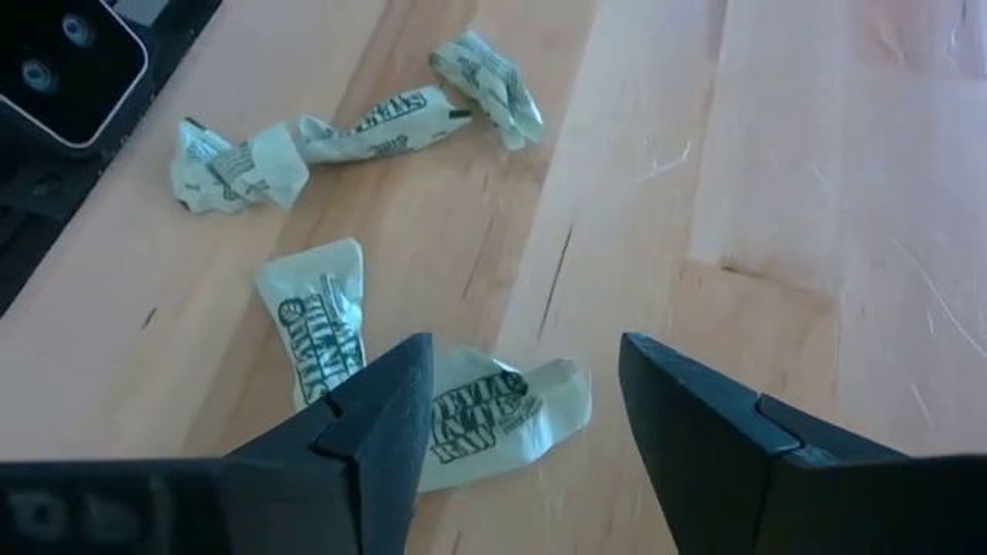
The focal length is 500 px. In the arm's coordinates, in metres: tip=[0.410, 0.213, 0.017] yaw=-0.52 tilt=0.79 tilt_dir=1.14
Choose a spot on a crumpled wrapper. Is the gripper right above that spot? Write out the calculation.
Crumpled wrapper: at (492, 415)
Spot straight below the gripper: (539, 384)
Gap right in the image ≈ -0.012 m
Gap up in the image ≈ -0.009 m
Image right, in the arm's axes = (cos(yaw), sin(yaw)) = (cos(-0.52), sin(-0.52)) = (0.868, -0.497)
Image up, in the arm's axes = (-sin(yaw), cos(yaw)) = (0.497, 0.868)
Move = gap right × image right + gap up × image up = -0.012 × (0.868, -0.497) + (-0.009) × (0.497, 0.868) = (-0.015, -0.002) m
Goal = tip + move = (0.410, 0.213) + (-0.015, -0.002) = (0.395, 0.211) m
Distance to move = √((-0.015)² + (-0.002)²) = 0.015 m
Lined up (within 0.02 m)? 0.015 < 0.02, so yes
